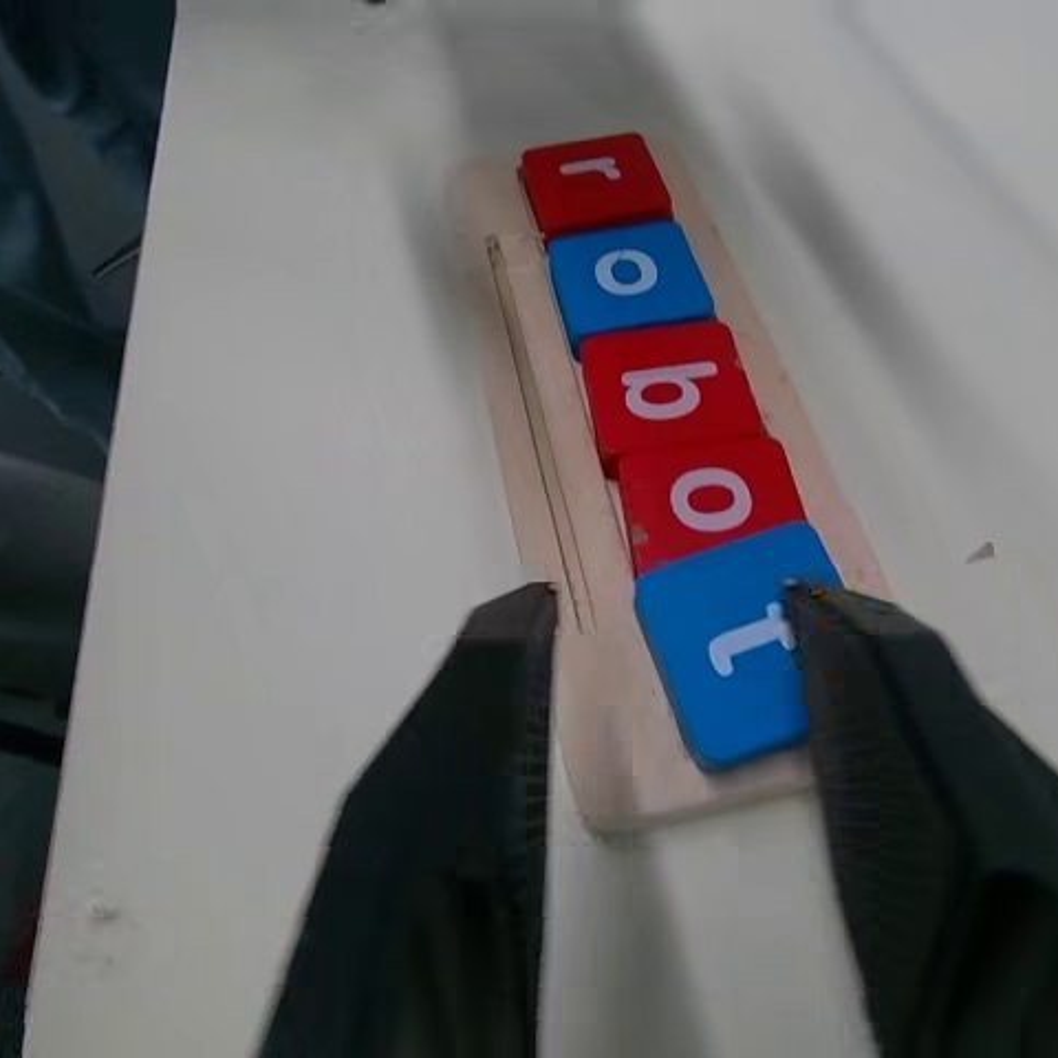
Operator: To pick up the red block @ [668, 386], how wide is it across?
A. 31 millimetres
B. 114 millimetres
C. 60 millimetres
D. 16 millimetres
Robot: A
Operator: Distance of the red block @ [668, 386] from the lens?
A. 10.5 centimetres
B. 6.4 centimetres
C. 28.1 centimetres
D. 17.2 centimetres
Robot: D
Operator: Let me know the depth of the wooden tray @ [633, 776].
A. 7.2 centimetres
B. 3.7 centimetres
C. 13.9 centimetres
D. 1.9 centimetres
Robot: C
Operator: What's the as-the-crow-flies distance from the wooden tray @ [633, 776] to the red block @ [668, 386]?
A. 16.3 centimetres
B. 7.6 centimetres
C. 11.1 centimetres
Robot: B
